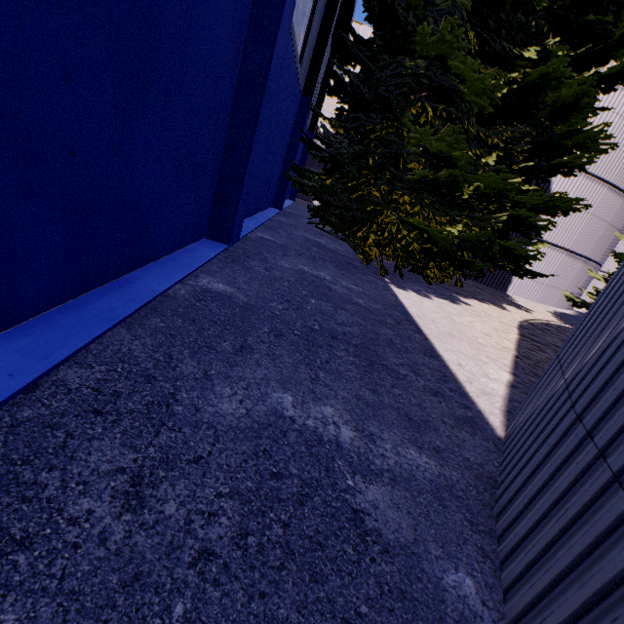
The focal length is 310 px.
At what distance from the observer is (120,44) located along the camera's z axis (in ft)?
8.37

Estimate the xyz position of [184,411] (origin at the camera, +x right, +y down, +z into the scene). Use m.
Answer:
(-0.91, 0.72, 2.24)

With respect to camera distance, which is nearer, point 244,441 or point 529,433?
point 244,441

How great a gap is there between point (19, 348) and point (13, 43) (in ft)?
6.15

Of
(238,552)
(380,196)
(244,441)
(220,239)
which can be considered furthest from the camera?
(380,196)

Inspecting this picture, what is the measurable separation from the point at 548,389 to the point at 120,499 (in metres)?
3.33

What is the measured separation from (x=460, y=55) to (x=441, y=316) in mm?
5516

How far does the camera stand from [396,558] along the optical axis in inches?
70.0

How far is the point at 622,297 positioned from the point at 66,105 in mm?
4301

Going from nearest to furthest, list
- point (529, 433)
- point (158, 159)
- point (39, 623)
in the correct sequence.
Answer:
point (39, 623) < point (529, 433) < point (158, 159)

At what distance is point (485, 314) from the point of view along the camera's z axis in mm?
8930

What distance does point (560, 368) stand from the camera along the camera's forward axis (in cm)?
282

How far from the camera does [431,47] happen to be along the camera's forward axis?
665 centimetres

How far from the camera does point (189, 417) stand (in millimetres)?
2203

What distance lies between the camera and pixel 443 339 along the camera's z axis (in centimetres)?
562

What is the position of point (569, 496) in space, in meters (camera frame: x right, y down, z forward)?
(1.37, 0.98, 1.66)

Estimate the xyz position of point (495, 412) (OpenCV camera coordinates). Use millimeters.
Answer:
(2208, 1212, 3748)

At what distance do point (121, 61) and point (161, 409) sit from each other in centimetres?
287

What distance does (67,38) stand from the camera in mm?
2080

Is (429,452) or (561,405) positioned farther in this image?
(429,452)

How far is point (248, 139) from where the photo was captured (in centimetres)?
577

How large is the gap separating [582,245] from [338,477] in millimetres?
18799

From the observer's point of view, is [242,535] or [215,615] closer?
[215,615]
